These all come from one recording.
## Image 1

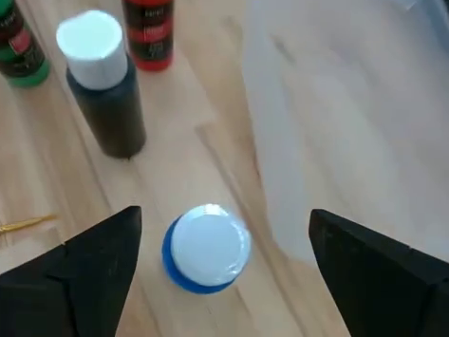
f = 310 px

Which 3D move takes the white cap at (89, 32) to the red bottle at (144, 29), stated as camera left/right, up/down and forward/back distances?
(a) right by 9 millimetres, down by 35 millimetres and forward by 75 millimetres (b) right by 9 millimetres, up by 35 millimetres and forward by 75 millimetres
(b)
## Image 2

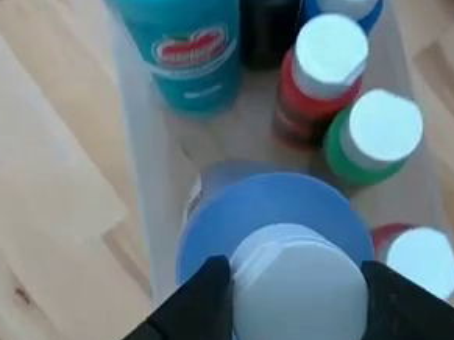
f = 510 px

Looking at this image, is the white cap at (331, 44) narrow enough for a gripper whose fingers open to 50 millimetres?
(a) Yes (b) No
(a)
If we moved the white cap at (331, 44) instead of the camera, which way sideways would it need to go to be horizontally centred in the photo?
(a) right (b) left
(b)
